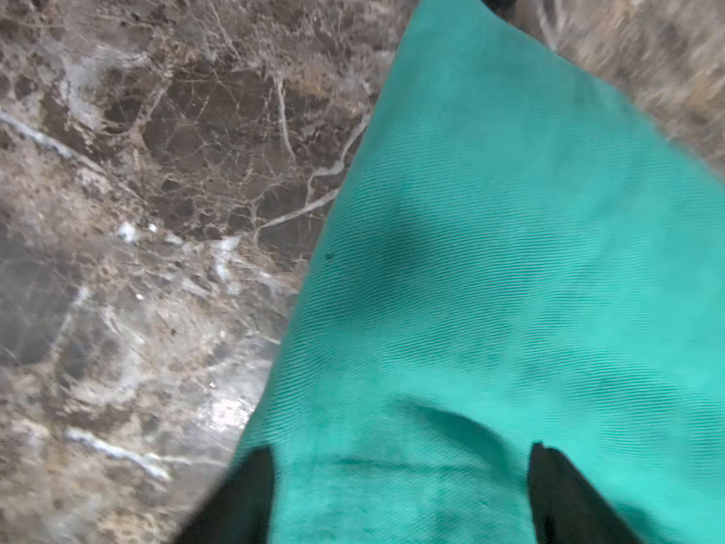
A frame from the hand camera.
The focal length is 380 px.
The scene depth at the surface at (x=312, y=90) is eighteen centimetres.
The picture puts the surface at (x=167, y=518) at a depth of nineteen centimetres.
The surface at (x=46, y=15) appears at a camera distance of eighteen centimetres.
The real-world distance between the surface at (x=312, y=90) and the surface at (x=227, y=396) is approximately fourteen centimetres.
Of the surface at (x=550, y=530) and the surface at (x=589, y=6), the camera is closer to the surface at (x=550, y=530).
The camera is separated from the surface at (x=223, y=345) by eighteen centimetres.
The scene depth at the surface at (x=227, y=396) is nineteen centimetres.
The estimated distance from the surface at (x=46, y=15) to the surface at (x=550, y=530) is twenty-six centimetres.
